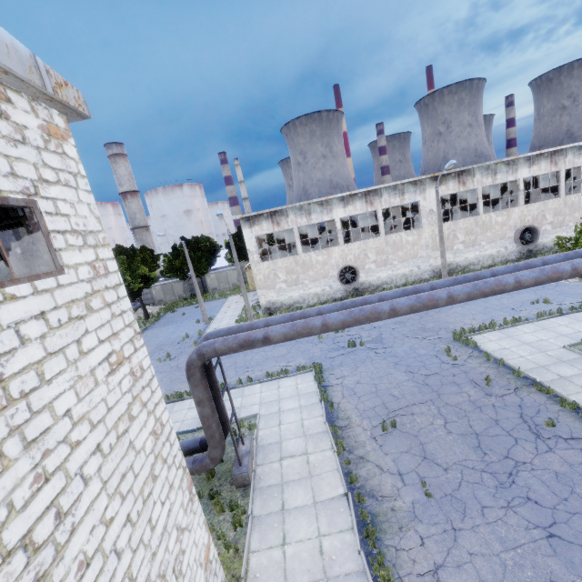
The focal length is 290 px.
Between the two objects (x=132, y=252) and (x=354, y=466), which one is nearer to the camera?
(x=354, y=466)

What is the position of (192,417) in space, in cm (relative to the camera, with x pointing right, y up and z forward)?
(-505, -649, 1489)

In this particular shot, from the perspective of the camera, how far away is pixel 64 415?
3.67 meters

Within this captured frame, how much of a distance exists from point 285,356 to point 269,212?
554 inches

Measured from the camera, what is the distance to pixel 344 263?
28500 millimetres

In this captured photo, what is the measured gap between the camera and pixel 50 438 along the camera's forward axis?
3.42 meters

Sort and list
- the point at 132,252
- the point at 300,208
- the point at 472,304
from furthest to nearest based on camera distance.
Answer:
the point at 132,252
the point at 300,208
the point at 472,304

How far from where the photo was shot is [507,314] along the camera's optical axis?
18.7 meters

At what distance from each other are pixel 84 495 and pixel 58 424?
1.00 metres

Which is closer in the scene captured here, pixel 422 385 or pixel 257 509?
pixel 257 509

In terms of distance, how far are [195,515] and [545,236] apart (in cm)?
3718

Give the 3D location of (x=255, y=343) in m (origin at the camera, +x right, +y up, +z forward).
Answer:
(-1.13, -1.64, 9.12)

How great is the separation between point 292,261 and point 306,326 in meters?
19.4

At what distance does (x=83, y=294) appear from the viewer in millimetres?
4492

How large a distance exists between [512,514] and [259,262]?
23.8m

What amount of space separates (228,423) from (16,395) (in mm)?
7632

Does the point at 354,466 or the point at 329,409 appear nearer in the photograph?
the point at 354,466

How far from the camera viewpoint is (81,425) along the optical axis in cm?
391

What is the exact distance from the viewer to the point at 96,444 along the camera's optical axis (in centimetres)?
411

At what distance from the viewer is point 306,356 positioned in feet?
61.8

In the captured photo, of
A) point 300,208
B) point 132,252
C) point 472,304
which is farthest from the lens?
point 132,252

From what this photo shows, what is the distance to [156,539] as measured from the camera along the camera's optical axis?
196 inches

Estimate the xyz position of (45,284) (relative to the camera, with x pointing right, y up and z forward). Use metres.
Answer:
(-3.23, 0.09, 3.82)
